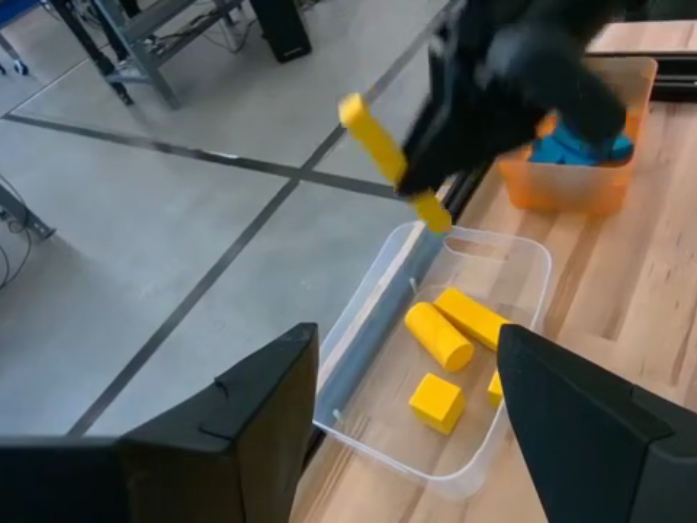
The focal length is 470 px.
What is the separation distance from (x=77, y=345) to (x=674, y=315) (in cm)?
220.0

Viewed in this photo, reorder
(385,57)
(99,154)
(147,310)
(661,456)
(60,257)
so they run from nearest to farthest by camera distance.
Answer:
(661,456) < (147,310) < (60,257) < (385,57) < (99,154)

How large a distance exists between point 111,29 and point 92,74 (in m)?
1.44

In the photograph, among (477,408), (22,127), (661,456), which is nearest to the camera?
(661,456)

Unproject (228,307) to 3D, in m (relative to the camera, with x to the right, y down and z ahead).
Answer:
(-0.469, 0.181, 1.879)

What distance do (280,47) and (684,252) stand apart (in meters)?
3.33

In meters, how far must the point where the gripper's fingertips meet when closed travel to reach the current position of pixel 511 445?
0.28

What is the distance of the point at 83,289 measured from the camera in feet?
7.50

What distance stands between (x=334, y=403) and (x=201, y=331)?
5.089 feet

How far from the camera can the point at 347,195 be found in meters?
2.08

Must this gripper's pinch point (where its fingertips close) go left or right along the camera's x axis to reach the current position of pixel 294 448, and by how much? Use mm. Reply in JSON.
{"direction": "left", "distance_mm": 26}

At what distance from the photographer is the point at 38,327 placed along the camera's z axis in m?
2.20

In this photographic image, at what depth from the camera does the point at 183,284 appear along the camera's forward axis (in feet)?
6.80

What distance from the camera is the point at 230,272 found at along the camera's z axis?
2.02 m

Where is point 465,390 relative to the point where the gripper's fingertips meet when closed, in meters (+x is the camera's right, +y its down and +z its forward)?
(0.080, 0.086, 0.272)

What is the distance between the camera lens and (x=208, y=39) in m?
4.01

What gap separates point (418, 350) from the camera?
0.42 metres

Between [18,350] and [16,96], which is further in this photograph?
[16,96]

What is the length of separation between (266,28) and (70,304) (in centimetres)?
214.0

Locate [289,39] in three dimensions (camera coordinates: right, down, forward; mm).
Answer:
(-399, -1518, 3254)

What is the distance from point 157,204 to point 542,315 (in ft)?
8.28

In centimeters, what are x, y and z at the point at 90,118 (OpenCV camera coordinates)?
(-197.2, -109.6, 370.2)

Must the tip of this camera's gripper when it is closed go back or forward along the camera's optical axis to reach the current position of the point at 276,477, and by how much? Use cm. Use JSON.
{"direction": "back", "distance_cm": 3.4}

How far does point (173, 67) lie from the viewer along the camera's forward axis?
12.651 feet

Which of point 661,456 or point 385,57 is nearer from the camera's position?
point 661,456

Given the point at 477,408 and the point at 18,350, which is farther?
the point at 18,350

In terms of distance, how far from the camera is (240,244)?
6.959 feet
